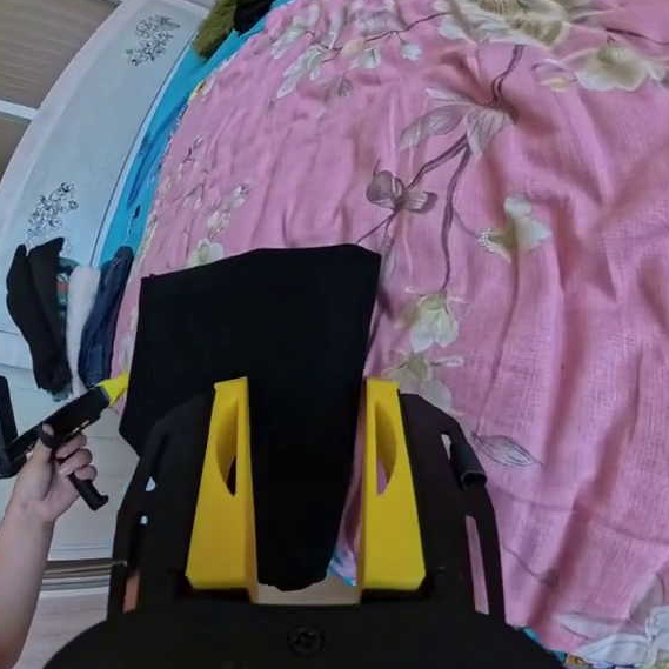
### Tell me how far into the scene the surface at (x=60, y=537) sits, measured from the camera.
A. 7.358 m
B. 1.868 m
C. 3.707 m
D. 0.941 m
D.

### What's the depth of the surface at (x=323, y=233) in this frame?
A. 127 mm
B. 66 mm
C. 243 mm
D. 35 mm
C.

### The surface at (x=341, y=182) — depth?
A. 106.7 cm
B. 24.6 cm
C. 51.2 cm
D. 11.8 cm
B.

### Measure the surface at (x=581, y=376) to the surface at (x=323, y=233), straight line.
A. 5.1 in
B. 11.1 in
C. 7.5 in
C.

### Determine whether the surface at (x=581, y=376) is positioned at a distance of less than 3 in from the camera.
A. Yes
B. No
B.

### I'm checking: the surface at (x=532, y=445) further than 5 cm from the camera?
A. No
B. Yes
B.

